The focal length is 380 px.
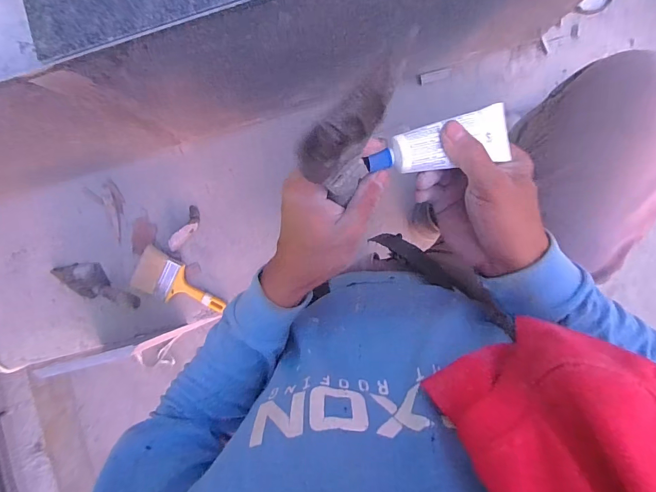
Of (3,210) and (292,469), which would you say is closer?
(292,469)

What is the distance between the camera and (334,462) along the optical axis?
0.736ft

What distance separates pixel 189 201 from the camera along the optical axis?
0.855 meters

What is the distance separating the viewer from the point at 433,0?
1.648 ft

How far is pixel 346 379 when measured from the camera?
28.8 cm

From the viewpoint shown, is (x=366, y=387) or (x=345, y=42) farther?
(x=345, y=42)

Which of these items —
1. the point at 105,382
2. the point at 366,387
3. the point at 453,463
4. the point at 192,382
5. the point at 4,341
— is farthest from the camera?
the point at 105,382

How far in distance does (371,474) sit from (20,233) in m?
1.111

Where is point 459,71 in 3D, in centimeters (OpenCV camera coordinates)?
(27.7, -37.6, 81.0)

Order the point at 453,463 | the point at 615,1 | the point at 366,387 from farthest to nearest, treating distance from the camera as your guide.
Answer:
the point at 615,1, the point at 366,387, the point at 453,463

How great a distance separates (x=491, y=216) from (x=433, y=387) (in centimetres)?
13.0

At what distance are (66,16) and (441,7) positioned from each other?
19.12 inches

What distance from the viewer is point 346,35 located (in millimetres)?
525

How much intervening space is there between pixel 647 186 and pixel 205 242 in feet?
2.498

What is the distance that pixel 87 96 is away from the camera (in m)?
0.490

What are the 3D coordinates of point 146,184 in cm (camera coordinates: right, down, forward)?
(-43.4, -14.8, 84.6)

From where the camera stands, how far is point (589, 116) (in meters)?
0.391

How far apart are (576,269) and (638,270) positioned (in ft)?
4.763

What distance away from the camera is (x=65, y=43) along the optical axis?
0.393 m

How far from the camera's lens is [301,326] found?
1.232ft

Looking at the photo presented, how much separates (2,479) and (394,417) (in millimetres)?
1840

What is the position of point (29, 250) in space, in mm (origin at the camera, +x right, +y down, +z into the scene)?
(-784, 10, 917)

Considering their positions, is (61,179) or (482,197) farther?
(61,179)
